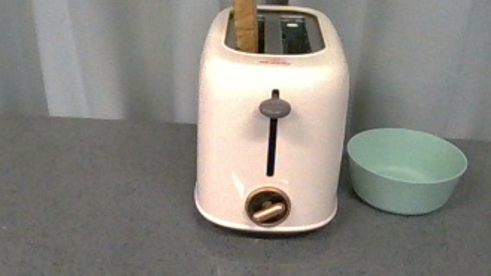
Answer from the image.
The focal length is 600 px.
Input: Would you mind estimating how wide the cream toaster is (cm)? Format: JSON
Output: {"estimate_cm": 12.3}
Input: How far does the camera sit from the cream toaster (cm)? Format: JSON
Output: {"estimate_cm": 46.1}
